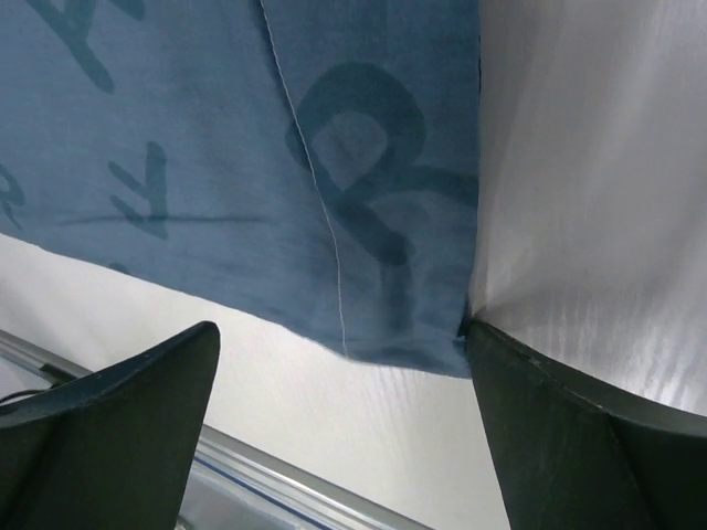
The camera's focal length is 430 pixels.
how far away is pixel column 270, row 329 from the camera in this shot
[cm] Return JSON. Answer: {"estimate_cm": 21.5}
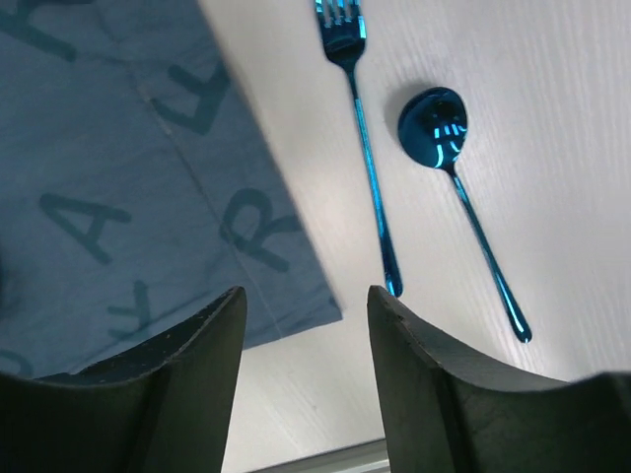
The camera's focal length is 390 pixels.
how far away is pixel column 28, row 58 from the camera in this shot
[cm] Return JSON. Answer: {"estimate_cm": 21.6}
